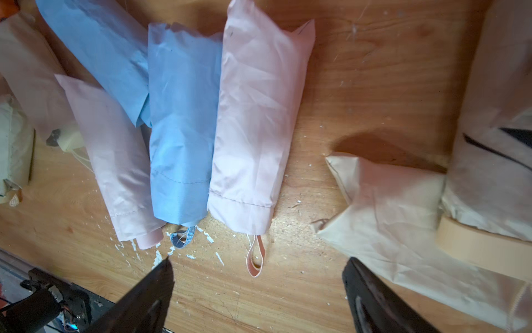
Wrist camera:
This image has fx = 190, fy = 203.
Depth estimate for the pink fabric at pixel (265, 53), please. Answer in m.
Answer:
0.128 metres
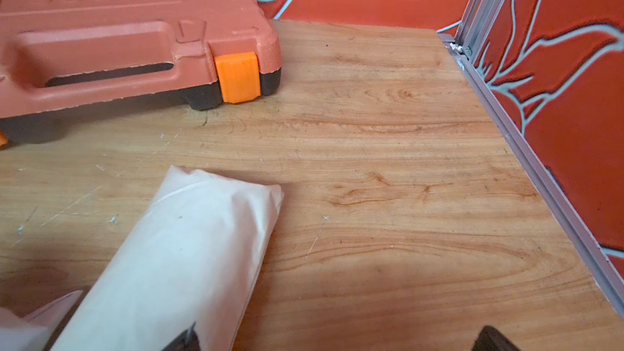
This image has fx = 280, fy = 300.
Depth estimate for the orange plastic case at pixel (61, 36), please. Answer in m.
Answer:
0.212 metres
